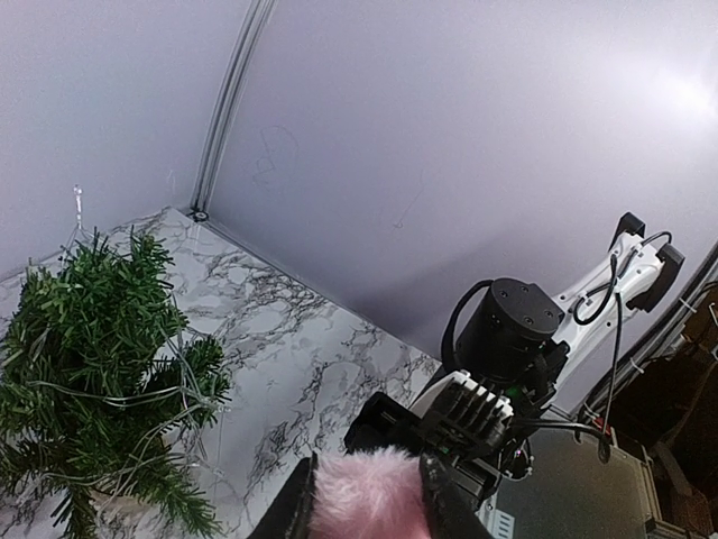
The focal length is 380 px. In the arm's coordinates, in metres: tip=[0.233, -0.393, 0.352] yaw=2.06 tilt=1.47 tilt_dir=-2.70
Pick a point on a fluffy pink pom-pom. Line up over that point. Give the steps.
Fluffy pink pom-pom: pixel (367, 494)
Going straight down, the gripper lands at: (369, 474)
Gap right in the picture: about -0.007 m
Gap up in the picture: about -0.012 m
Picture right, in the arm's axes = (cos(yaw), sin(yaw)) = (cos(2.06), sin(2.06)) = (-0.470, 0.883)
Picture up, in the arm's axes = (-sin(yaw), cos(yaw)) = (-0.883, -0.470)
Move = gap right * picture right + gap up * picture up = -0.007 * (-0.470, 0.883) + (-0.012) * (-0.883, -0.470) = (0.014, -0.001) m
New position = tip + move = (0.233, -0.393) + (0.014, -0.001) = (0.247, -0.394) m
Length of the move = sqrt(0.014^2 + (-0.001)^2) = 0.014 m
Already lined up (within 0.02 m)? 0.014 < 0.02, so yes
